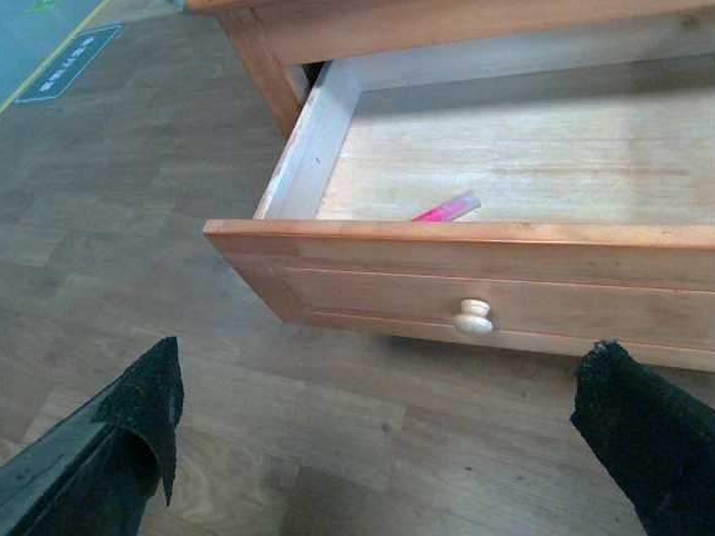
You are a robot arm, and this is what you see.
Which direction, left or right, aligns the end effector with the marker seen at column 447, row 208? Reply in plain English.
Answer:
With respect to the fingers, the marker seen at column 447, row 208 is located on the right.
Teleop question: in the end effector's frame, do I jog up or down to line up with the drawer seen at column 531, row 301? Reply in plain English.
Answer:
In the tool frame, pointing straight at the drawer seen at column 531, row 301 requires the gripper to move down.
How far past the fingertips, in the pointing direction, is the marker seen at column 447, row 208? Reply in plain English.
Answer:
The fingertips would come level with the marker seen at column 447, row 208 after a forward move of 303 mm.
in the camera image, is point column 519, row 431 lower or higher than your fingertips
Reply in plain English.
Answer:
In the camera image, point column 519, row 431 appears lower than the fingertips.
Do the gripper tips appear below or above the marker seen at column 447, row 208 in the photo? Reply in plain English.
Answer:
In the photo, the gripper tips are below the marker seen at column 447, row 208.
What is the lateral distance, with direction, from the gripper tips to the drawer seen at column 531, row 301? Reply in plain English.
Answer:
To be in line with the drawer seen at column 531, row 301, the fingertips should slide 115 mm to the right.
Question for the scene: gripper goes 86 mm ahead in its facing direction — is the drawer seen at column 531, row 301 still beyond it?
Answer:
yes
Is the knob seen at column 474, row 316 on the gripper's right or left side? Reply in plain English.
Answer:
To line up with the knob seen at column 474, row 316, the gripper must shift right.
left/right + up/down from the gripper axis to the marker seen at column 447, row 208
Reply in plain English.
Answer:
The in-plane displacement from the gripper axis to the marker seen at column 447, row 208 amounts to 87 mm to the right and 115 mm down.
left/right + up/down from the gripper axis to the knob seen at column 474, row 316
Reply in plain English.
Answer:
In the gripper's frame, pointing the fingers straight at the knob seen at column 474, row 316 calls for a shift of 82 mm to the right and 130 mm down.
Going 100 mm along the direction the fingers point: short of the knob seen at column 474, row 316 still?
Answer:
yes
